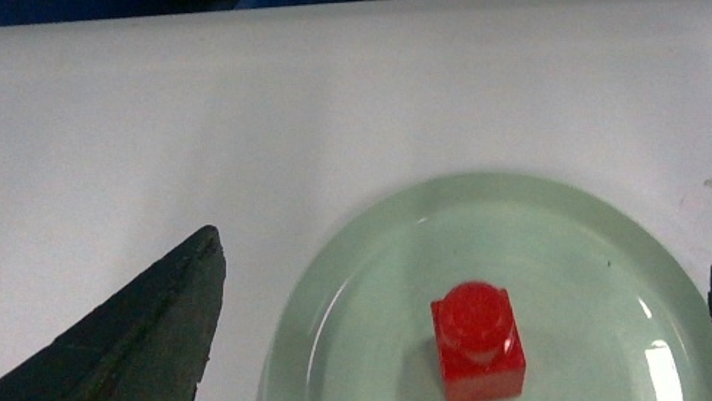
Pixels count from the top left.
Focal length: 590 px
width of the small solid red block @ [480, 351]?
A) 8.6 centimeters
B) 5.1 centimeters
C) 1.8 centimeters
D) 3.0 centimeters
D
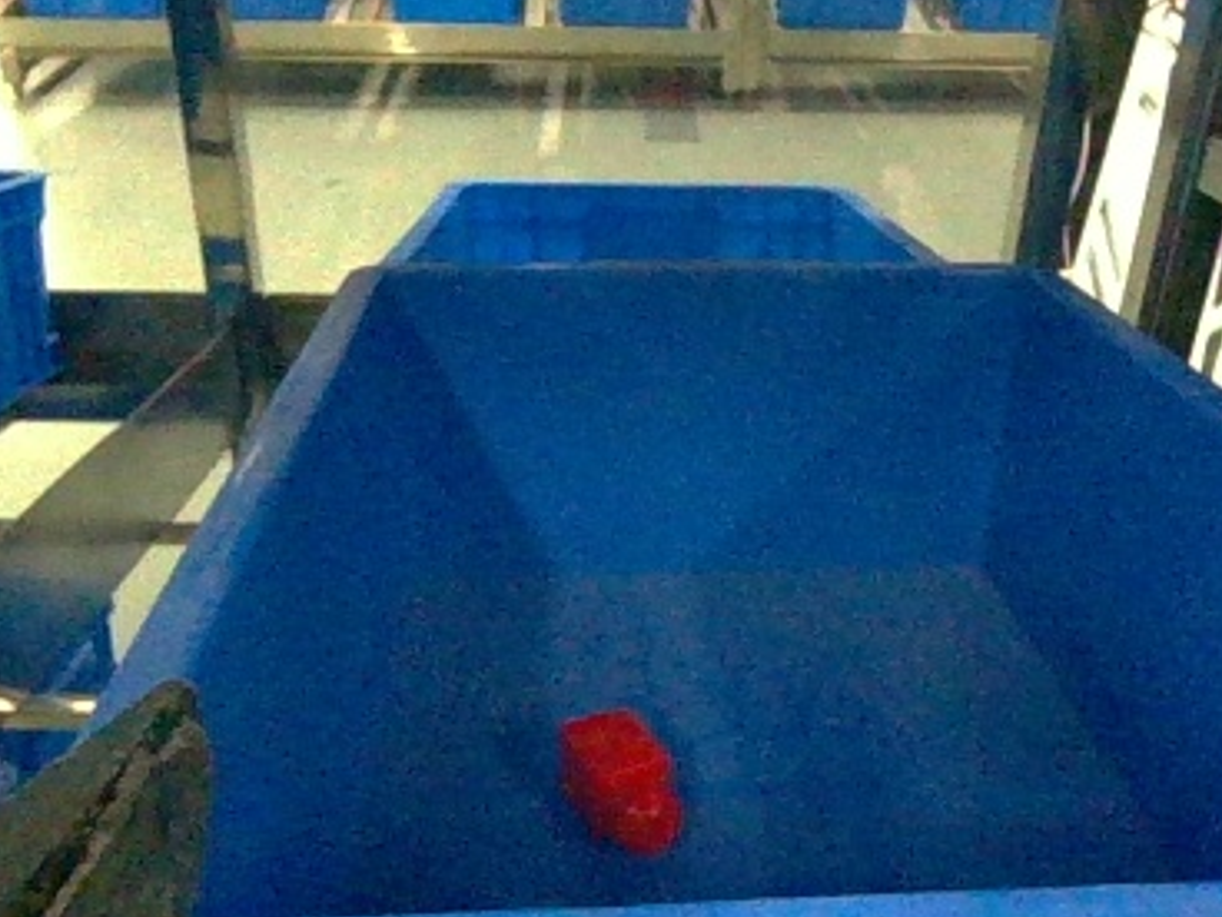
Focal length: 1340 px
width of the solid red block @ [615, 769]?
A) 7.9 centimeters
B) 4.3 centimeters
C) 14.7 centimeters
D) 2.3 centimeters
B
